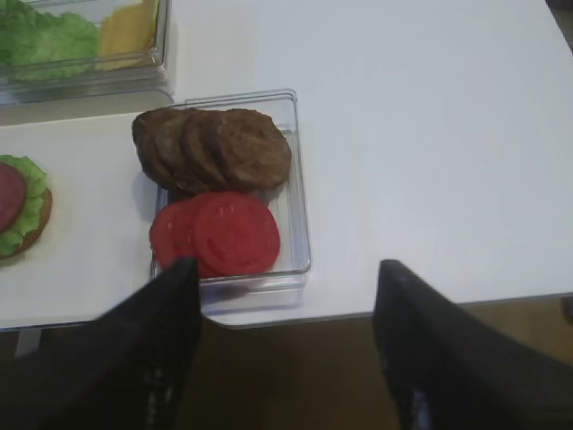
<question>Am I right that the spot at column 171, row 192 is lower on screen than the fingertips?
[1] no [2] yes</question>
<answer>1</answer>
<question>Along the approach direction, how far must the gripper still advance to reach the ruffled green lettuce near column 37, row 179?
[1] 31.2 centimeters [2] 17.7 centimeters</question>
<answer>1</answer>
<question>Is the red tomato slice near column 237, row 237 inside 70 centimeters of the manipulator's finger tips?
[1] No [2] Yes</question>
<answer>2</answer>
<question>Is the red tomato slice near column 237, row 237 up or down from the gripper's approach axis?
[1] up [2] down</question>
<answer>2</answer>
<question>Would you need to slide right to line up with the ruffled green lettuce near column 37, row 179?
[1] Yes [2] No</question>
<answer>2</answer>
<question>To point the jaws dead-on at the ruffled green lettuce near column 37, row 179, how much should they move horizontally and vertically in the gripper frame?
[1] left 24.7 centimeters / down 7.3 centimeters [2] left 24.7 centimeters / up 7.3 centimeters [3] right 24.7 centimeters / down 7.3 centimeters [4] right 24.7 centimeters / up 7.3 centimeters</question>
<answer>1</answer>
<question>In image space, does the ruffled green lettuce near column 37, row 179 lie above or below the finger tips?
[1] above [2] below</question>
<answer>1</answer>
